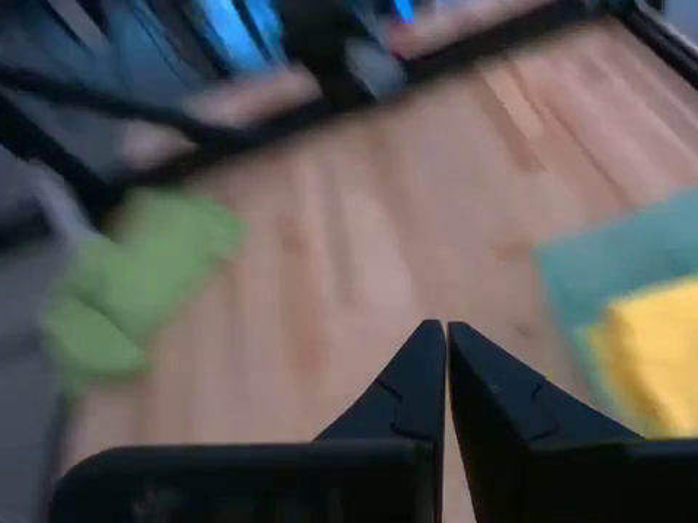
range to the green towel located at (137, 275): 0.540 meters
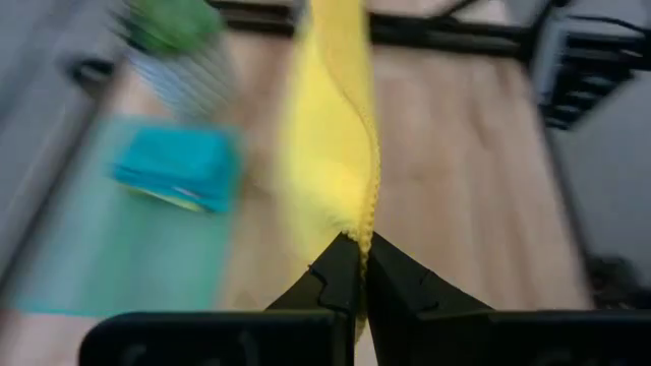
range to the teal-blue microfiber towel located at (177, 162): 0.420 meters
